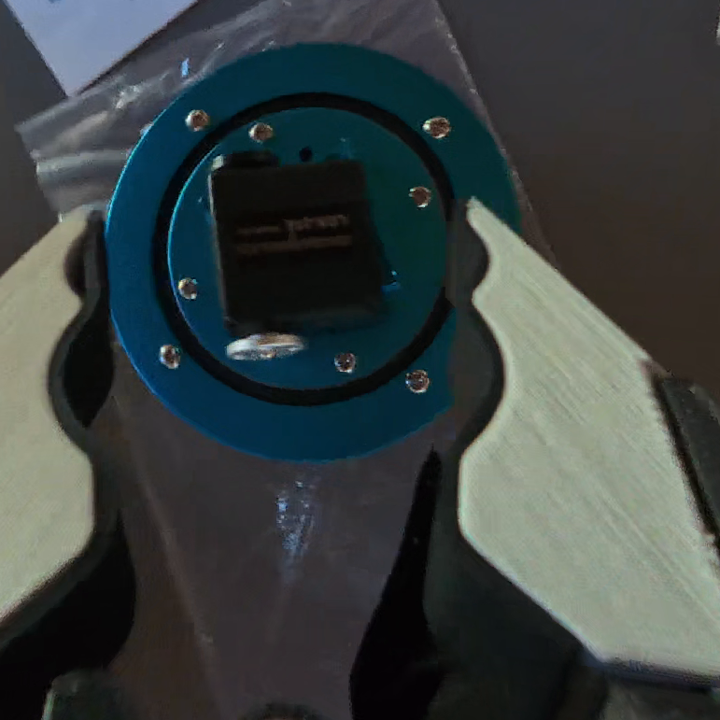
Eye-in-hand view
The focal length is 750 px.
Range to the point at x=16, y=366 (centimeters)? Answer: 9.0cm
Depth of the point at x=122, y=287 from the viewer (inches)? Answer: 8.5in
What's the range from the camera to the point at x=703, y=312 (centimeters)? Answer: 27.2cm
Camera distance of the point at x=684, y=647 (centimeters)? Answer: 6.8cm
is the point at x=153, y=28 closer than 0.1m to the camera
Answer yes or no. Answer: No
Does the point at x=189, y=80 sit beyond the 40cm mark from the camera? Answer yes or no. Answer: No
